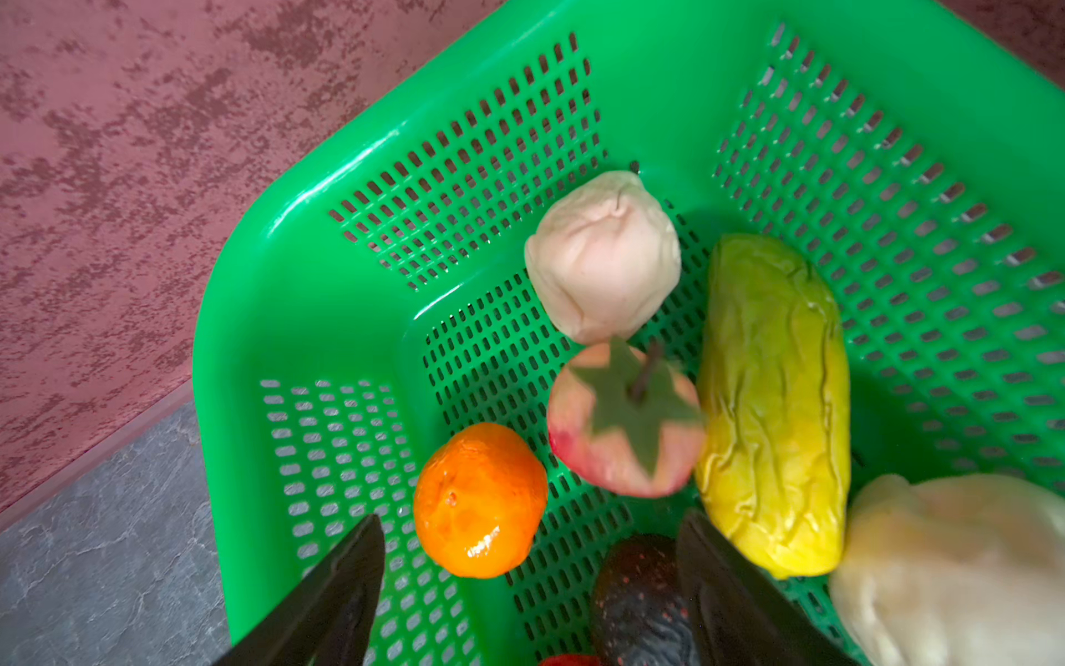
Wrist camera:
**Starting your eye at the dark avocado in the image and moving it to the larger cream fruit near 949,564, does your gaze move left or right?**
right

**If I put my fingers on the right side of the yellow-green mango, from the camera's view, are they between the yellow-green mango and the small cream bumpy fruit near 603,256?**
no

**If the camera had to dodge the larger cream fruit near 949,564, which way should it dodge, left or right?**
left

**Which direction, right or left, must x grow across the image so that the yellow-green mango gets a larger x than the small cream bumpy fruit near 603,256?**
right

